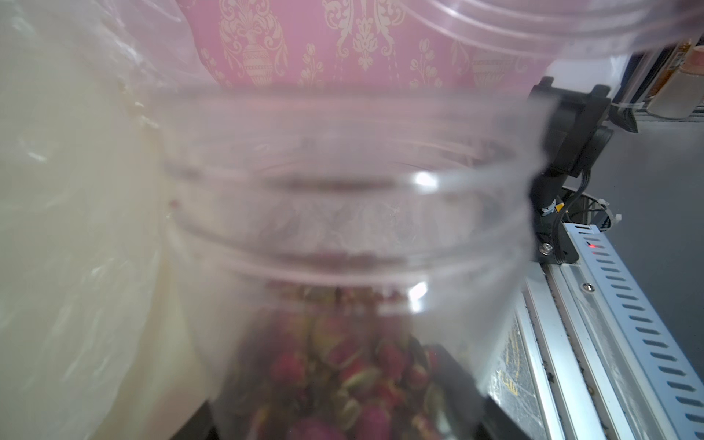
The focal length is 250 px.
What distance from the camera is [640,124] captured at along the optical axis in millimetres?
506

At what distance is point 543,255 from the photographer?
11.75 inches

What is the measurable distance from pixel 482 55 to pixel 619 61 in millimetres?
353

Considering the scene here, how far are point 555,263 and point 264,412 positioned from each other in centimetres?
34.9

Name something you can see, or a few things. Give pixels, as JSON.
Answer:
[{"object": "uncapped jar", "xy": [343, 236]}]

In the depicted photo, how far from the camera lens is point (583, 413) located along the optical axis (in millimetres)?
200

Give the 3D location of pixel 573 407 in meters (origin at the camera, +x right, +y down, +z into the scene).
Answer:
(0.184, 0.147, 0.203)

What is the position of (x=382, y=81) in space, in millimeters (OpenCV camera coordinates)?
(81, -307, 602)

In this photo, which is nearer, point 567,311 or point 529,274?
point 567,311

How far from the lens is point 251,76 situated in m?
0.666

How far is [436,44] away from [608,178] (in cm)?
39.5

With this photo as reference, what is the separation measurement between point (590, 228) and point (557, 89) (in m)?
0.187

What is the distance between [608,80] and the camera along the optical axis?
237mm

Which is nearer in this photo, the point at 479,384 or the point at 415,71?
the point at 479,384

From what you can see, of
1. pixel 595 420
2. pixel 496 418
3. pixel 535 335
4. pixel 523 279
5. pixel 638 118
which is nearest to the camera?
pixel 496 418

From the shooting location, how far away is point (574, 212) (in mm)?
354

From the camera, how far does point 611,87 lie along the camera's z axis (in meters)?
0.236

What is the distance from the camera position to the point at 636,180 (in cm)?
38.7
